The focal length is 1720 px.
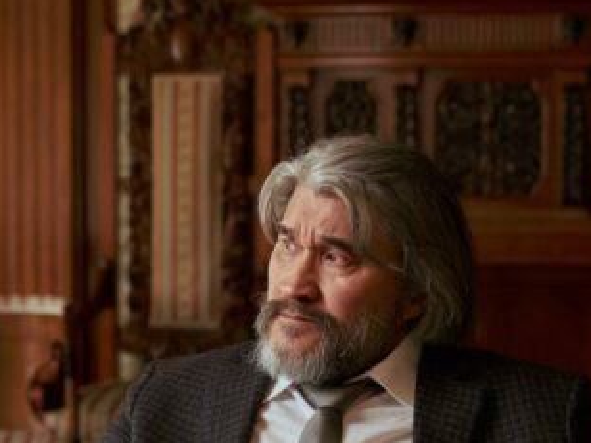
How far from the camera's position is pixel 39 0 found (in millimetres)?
5924

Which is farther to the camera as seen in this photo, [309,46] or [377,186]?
[309,46]

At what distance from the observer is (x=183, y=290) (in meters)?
5.78

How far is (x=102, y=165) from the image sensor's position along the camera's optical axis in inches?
233

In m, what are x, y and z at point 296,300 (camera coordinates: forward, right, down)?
(2.20, 0.00, 0.10)

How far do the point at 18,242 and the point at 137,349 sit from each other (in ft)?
1.92

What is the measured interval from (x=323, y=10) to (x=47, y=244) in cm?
130

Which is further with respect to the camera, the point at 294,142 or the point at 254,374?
the point at 294,142

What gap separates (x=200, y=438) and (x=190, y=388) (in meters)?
0.09

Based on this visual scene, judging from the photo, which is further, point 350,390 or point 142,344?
point 142,344

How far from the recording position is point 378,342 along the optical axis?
2.23 m

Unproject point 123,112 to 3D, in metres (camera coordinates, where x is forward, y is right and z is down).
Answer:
(5.87, -0.58, -0.37)

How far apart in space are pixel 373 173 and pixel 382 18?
3.36 metres

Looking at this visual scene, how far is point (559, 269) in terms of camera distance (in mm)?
5484

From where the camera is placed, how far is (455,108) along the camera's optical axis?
5484mm

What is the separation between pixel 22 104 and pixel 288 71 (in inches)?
39.7

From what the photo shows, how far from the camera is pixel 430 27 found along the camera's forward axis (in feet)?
17.9

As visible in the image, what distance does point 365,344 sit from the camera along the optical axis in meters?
2.22

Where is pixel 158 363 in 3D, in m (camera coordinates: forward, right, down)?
(2.35, -0.19, 0.19)

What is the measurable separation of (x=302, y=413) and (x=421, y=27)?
133 inches

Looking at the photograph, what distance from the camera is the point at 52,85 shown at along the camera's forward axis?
5935 mm
